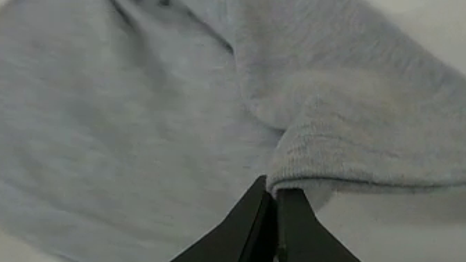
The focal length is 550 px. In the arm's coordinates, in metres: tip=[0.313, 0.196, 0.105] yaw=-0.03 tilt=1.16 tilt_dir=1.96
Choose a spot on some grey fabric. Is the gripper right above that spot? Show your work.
Grey fabric: at (183, 58)
Spot straight below the gripper: (411, 184)
Error right in the picture ≈ -0.130 m
Error up in the picture ≈ 0.068 m
Picture right, in the arm's axes = (cos(yaw), sin(yaw)) = (cos(-0.03), sin(-0.03)) = (1.000, -0.030)
Picture up, in the arm's axes = (-sin(yaw), cos(yaw)) = (0.030, 1.000)
Move = error right × picture right + error up × picture up = -0.130 × (1.000, -0.030) + 0.068 × (0.030, 1.000) = (-0.128, 0.072) m
Target = tip + move = (0.313, 0.196) + (-0.128, 0.072) = (0.185, 0.268) m
Distance to move = √((-0.128)² + 0.072²) = 0.147 m
Lined up (within 0.02 m)? 0.147 ≥ 0.02, so no
